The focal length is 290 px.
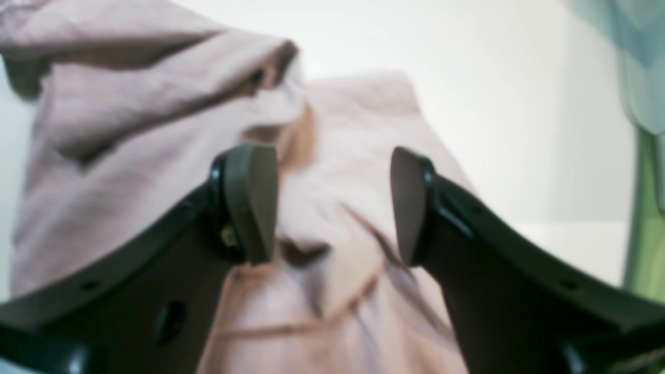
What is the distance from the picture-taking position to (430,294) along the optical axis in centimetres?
20.3

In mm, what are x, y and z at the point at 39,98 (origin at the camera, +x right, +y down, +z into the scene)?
(-185, -56, 176)

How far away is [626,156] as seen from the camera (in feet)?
1.041

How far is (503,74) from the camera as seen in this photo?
291 millimetres

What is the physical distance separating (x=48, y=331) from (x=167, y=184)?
0.145 meters

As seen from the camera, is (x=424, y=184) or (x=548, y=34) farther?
(x=548, y=34)

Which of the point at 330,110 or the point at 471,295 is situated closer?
the point at 471,295

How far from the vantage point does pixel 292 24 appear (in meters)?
0.236

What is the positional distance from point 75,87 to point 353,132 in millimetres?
188

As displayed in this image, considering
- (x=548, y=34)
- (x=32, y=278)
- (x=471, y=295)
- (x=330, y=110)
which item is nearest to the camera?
(x=471, y=295)

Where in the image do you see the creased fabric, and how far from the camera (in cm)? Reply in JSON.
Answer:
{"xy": [333, 156], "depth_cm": 21.8}

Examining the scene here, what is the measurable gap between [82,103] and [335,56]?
18.0 cm

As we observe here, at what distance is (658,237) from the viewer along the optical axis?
0.302m

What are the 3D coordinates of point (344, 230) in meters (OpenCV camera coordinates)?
(0.008, 0.029, 0.194)

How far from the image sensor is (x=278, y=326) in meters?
0.184

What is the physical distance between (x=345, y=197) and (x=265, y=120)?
7.6cm

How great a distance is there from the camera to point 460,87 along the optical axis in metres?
0.272

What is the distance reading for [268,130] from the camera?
189mm
